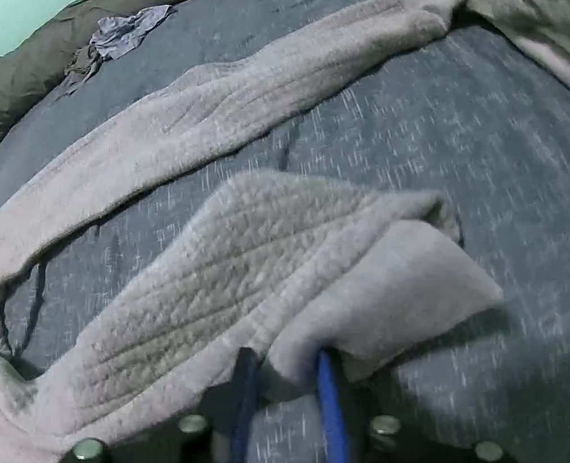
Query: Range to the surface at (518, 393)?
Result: 10.6 centimetres
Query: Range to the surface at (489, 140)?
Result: 18.4 centimetres
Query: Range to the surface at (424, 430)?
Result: 11.5 centimetres
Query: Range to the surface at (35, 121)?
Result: 72.6 centimetres
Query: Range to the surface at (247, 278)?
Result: 15.0 centimetres
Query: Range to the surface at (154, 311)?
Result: 14.6 centimetres
